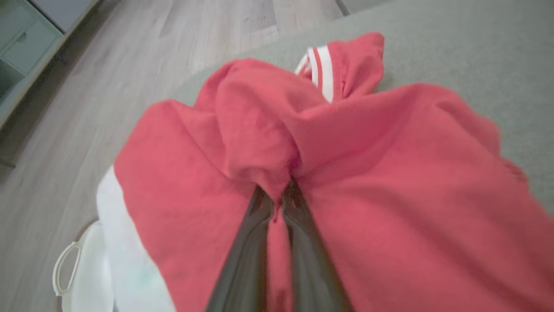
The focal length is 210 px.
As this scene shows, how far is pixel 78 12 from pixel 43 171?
1278mm

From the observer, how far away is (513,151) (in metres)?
0.12

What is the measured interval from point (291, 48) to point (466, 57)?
6.52 inches

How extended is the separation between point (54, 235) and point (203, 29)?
1.15 metres

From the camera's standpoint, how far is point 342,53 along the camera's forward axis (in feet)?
0.53

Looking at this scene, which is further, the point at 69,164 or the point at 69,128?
the point at 69,128

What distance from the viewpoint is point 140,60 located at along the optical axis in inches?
45.67

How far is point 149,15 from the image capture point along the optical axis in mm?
1459

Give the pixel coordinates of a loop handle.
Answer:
(58, 268)

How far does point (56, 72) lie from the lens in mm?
1486

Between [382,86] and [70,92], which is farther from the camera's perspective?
[70,92]

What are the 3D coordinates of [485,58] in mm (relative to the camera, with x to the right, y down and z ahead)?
(167, -86, 161)

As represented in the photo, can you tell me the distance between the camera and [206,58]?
981mm

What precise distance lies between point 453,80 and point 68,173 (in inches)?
49.11

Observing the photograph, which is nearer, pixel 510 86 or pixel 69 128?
pixel 510 86

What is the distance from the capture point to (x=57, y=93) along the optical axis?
50.81 inches

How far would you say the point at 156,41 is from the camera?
1.22 meters

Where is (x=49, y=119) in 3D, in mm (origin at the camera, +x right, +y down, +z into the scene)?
(-1319, -271, 1157)
